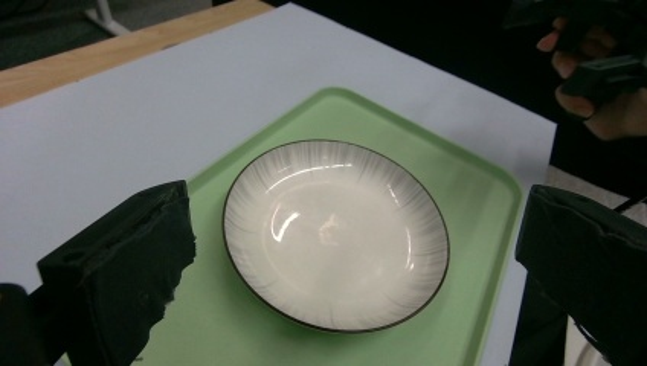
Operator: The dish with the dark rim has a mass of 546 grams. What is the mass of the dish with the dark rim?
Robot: The dish with the dark rim has a mass of 546 grams.
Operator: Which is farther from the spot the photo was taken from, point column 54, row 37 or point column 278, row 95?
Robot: point column 54, row 37
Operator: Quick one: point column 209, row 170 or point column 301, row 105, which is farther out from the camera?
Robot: point column 301, row 105
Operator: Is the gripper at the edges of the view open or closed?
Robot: It is open.
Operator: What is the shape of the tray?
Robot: The tray is rectangular with rounded corners.
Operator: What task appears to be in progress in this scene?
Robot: The gripper appears to be positioned to pick up or place a dish.
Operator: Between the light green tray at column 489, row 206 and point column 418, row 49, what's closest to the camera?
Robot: the light green tray at column 489, row 206
